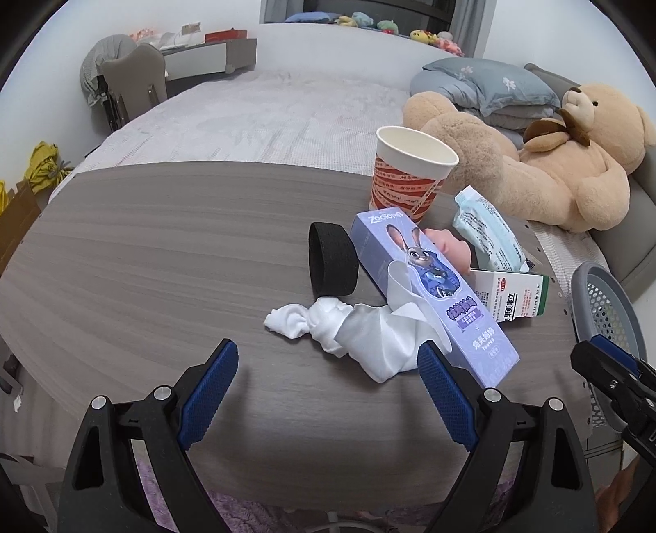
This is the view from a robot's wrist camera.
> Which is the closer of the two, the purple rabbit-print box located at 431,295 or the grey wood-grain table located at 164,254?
The purple rabbit-print box
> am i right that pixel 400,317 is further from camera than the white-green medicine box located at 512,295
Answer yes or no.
No
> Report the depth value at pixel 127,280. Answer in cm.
15.7 cm
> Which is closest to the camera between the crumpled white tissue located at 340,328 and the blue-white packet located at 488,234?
The crumpled white tissue
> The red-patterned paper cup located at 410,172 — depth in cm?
17.0 cm
